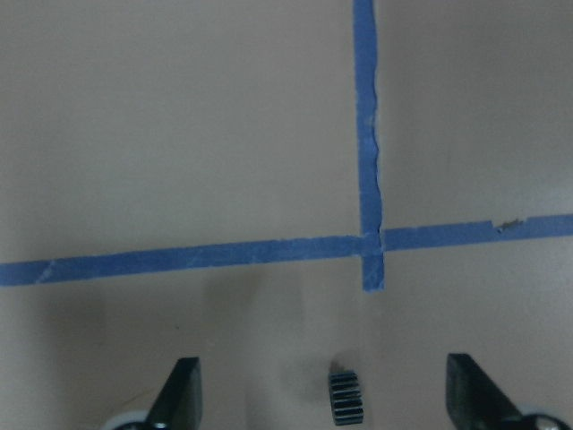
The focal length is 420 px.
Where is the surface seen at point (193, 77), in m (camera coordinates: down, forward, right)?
(-0.056, 0.168, -0.039)

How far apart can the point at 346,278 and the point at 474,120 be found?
0.09m

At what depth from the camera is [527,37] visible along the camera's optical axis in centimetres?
17.6

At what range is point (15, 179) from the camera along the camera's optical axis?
0.554ft

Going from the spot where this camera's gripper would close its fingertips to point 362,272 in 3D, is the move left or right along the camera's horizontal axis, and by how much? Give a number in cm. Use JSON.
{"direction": "right", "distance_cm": 2.0}

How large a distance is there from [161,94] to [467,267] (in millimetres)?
152

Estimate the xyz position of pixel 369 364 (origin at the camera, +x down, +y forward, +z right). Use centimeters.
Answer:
(6.7, 19.0, 3.7)

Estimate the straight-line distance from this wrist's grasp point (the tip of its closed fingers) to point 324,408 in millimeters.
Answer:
44

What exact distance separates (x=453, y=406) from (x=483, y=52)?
14.0 cm

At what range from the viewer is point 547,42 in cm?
17.6

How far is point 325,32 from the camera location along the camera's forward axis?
0.556 ft

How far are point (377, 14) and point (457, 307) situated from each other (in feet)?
0.43

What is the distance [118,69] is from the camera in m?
0.17

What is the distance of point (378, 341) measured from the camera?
0.619ft

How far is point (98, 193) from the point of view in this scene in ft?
0.56

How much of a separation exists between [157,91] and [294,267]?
3.64 inches

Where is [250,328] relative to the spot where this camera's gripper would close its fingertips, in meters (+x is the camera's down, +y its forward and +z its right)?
(-0.008, 0.024, -0.030)

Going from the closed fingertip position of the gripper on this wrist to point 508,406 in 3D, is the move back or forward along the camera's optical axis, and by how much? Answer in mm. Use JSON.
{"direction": "back", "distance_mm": 49}

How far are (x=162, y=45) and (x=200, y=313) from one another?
112mm

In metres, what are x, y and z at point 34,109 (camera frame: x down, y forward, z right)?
(-0.043, 0.166, -0.102)

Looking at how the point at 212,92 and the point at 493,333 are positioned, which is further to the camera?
the point at 493,333

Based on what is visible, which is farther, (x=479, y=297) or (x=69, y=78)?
(x=479, y=297)

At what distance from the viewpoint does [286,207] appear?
17.8 cm

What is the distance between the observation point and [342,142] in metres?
0.18
